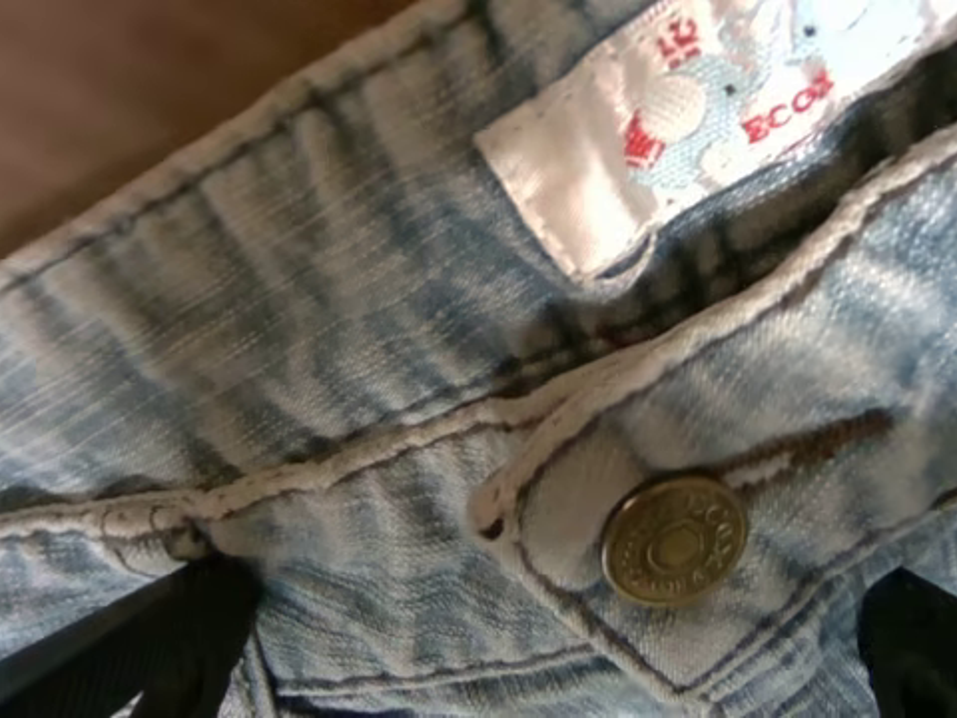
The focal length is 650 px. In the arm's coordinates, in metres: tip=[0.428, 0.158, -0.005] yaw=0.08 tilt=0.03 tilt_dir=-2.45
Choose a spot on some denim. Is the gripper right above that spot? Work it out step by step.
Denim: pixel (286, 371)
Spot straight below the gripper: (550, 590)
Gap right in the picture ≈ -0.033 m
Gap up in the picture ≈ 0.035 m
Picture right, in the arm's axes = (cos(yaw), sin(yaw)) = (cos(0.08), sin(0.08)) = (0.997, 0.080)
Picture up, in the arm's axes = (-sin(yaw), cos(yaw)) = (-0.080, 0.997)
Move = gap right × picture right + gap up × picture up = -0.033 × (0.997, 0.080) + 0.035 × (-0.080, 0.997) = (-0.036, 0.032) m
Target = tip + move = (0.428, 0.158) + (-0.036, 0.032) = (0.392, 0.190) m
Length of the move = √((-0.036)² + 0.032²) = 0.048 m
Lined up (within 0.02 m)? 0.048 ≥ 0.02, so no
